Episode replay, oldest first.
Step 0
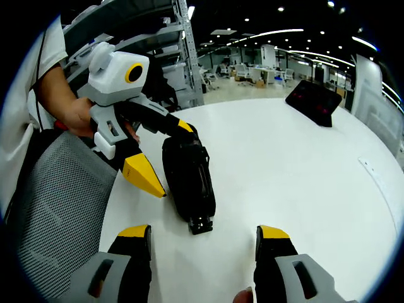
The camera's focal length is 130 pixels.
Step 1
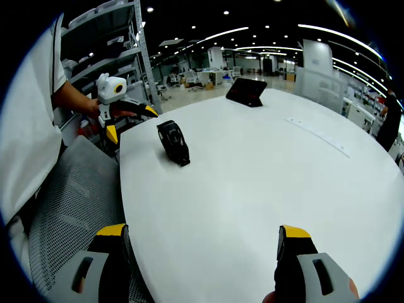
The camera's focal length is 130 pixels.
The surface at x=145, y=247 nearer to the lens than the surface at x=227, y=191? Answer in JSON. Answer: {"value": true}
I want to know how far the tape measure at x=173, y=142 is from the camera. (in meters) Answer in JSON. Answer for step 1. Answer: {"value_m": 0.29}
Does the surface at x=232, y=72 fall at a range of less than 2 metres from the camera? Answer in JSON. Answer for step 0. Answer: {"value": false}
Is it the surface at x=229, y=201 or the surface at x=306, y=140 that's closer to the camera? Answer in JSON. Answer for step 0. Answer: {"value": "surface at x=229, y=201"}
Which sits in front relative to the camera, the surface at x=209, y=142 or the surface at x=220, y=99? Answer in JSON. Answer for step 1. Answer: {"value": "surface at x=209, y=142"}
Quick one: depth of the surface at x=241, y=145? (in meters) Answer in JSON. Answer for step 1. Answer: {"value_m": 0.33}
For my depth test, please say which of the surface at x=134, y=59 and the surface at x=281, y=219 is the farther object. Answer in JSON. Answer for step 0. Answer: {"value": "surface at x=281, y=219"}
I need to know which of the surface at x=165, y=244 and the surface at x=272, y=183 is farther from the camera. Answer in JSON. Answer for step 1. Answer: {"value": "surface at x=272, y=183"}
